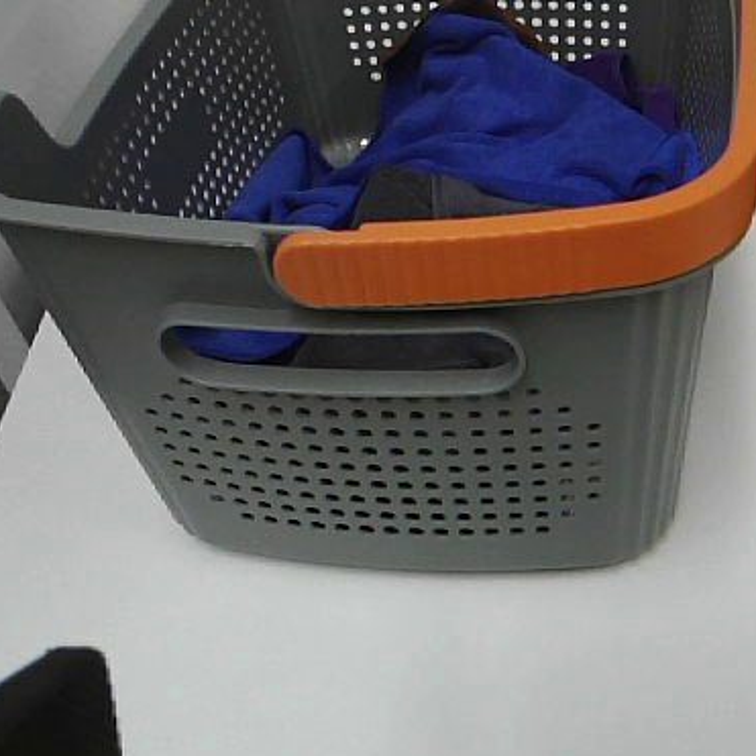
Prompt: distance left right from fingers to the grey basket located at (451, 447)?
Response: left 0.6 inches

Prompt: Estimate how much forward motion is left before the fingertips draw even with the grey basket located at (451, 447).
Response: 9.4 inches

